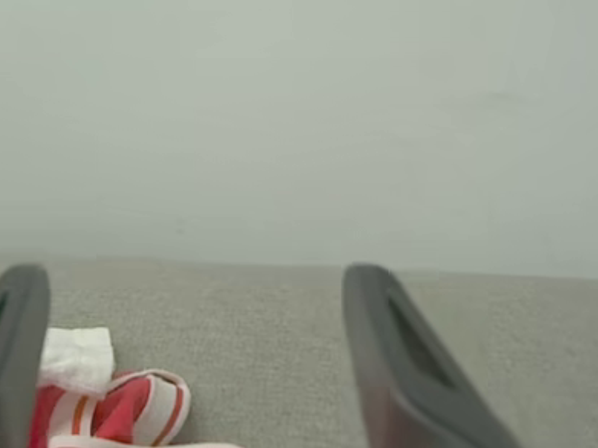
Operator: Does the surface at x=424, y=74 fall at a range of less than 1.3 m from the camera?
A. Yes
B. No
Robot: A. Yes
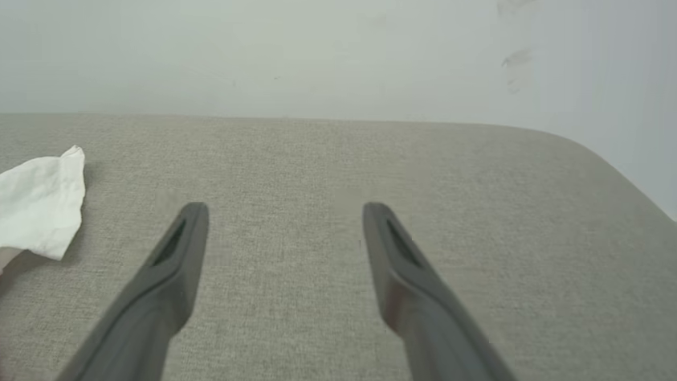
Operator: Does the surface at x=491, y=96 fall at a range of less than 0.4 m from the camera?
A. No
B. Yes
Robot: A. No
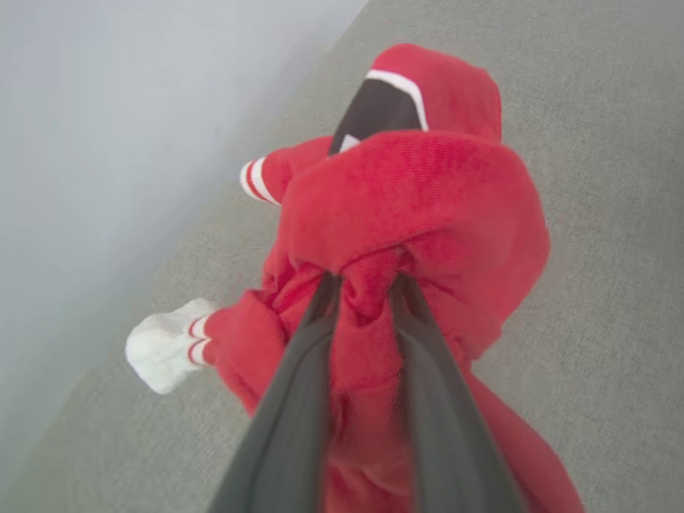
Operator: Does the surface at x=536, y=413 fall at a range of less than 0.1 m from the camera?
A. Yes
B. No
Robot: B. No
